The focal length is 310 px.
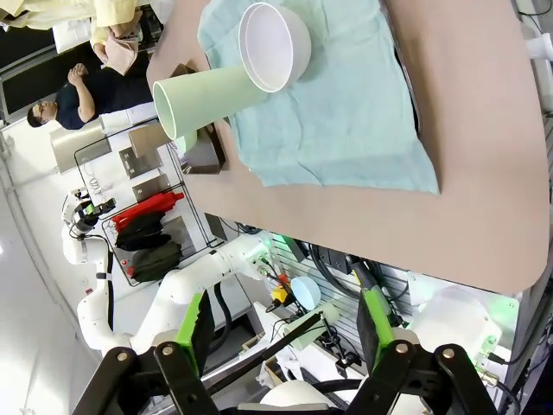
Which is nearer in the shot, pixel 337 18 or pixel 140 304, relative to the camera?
pixel 337 18

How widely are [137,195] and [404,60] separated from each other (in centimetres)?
418.8

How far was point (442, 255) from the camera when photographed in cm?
32.9

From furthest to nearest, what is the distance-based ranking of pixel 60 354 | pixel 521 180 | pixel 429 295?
pixel 60 354, pixel 429 295, pixel 521 180

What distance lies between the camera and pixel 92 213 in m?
0.93

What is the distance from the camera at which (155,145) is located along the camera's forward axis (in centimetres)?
89.2

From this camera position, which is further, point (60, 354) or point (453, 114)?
point (60, 354)

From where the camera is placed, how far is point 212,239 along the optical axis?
15.395 ft

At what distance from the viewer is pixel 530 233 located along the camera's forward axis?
0.735ft

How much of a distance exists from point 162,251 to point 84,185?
4.637ft

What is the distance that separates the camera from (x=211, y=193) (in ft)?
3.15

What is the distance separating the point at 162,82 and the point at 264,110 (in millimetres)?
178

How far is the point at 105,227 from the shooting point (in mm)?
3744

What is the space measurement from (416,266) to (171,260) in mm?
4252

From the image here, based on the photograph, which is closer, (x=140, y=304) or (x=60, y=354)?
(x=60, y=354)

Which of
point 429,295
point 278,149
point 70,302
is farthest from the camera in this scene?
point 70,302

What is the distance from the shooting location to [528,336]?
1.429 ft

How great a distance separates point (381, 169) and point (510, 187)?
0.14 meters

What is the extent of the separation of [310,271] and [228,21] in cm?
72.8

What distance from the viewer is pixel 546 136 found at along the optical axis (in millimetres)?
184

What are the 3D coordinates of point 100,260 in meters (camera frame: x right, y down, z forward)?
(-0.680, 0.180, 1.069)

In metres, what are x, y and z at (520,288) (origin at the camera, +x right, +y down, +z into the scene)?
(0.249, 0.077, 0.250)

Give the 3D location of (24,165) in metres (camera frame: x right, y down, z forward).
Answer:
(-3.216, -0.609, 3.044)
